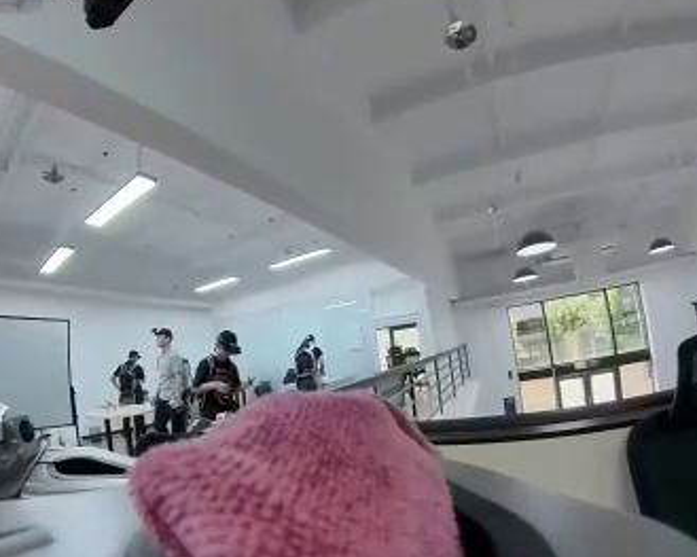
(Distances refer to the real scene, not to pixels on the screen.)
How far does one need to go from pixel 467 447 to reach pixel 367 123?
129.27 inches

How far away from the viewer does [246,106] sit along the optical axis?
1.560 m

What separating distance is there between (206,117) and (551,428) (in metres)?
1.655

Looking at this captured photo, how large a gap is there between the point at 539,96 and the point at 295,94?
2747 mm

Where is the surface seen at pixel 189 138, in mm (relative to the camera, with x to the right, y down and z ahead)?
(-677, -602, 1242)

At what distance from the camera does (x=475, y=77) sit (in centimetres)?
277.9

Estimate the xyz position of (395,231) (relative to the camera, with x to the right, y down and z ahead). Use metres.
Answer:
(0.508, -0.514, 3.468)

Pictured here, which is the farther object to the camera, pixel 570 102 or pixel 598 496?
pixel 570 102

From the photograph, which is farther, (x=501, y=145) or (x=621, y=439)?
(x=501, y=145)

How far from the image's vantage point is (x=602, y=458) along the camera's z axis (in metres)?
0.510

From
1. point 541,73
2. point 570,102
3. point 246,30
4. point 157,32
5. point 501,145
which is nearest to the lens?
point 157,32

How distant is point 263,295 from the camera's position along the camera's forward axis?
253.03 inches

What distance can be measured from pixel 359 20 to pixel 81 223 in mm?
4640

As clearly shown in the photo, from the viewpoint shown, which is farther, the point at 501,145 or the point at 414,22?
the point at 501,145

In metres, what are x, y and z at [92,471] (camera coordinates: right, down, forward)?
(-0.208, 0.152, 0.192)

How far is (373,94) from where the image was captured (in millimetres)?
3034

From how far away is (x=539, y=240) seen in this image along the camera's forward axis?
3519 millimetres

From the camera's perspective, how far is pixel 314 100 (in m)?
2.266

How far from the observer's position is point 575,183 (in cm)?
434.5

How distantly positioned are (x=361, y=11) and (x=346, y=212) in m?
1.577

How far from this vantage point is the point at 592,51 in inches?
90.50

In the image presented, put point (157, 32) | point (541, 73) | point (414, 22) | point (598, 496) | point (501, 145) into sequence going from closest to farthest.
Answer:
point (598, 496) < point (157, 32) < point (414, 22) < point (541, 73) < point (501, 145)

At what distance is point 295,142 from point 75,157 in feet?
9.528
